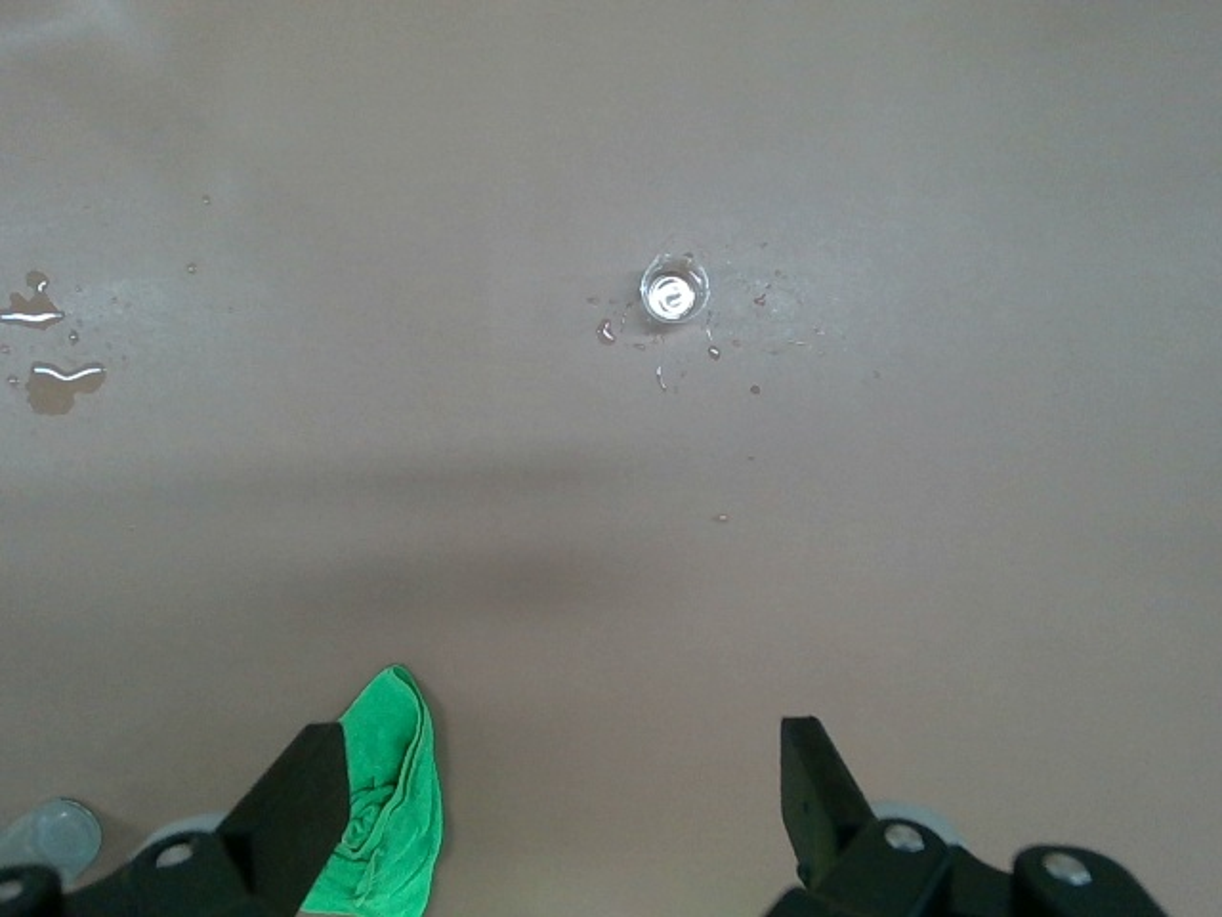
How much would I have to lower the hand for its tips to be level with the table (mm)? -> about 463 mm
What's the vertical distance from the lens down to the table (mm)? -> about 616 mm
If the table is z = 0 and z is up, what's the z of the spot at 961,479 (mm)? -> about 0 mm
